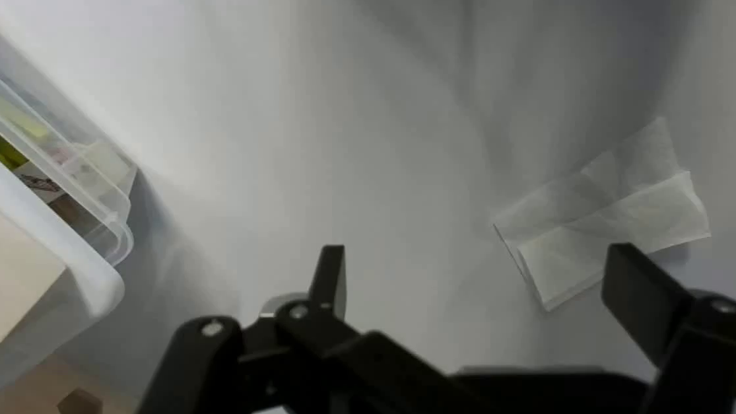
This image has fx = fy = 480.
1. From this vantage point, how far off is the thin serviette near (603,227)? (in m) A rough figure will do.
0.45 metres
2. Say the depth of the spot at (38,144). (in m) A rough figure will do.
0.28 metres
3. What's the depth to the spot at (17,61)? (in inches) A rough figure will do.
13 inches
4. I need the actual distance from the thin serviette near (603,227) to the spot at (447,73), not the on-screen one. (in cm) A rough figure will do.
22 centimetres
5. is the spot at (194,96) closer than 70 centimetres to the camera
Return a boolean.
true
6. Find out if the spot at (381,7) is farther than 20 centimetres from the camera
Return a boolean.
true
